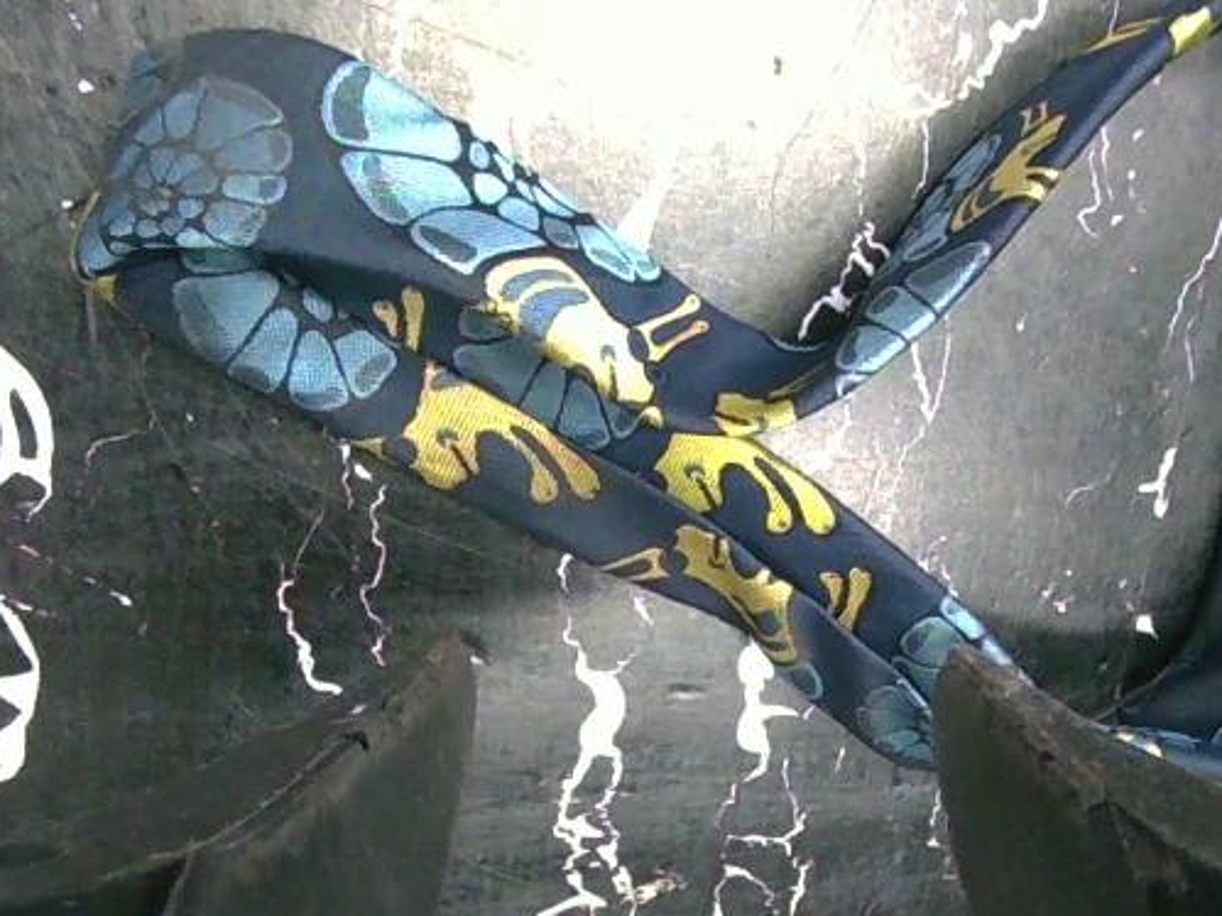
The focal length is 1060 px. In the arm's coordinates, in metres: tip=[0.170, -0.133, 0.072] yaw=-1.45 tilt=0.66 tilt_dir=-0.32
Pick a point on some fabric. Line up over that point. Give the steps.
Fabric: pixel (326, 241)
Spot straight below the gripper: (638, 589)
Error right in the picture ≈ -0.044 m
Error up in the picture ≈ 0.058 m
Picture right, in the arm's axes = (cos(yaw), sin(yaw)) = (cos(-1.45), sin(-1.45)) = (0.121, -0.993)
Picture up, in the arm's axes = (-sin(yaw), cos(yaw)) = (0.993, 0.121)
Move = error right × picture right + error up × picture up = -0.044 × (0.121, -0.993) + 0.058 × (0.993, 0.121) = (0.052, 0.051) m
New position = tip + move = (0.170, -0.133) + (0.052, 0.051) = (0.222, -0.082) m
Distance to move = √(0.052² + 0.051²) = 0.073 m
Lined up to begin with (within 0.02 m)? 0.073 ≥ 0.02, so no
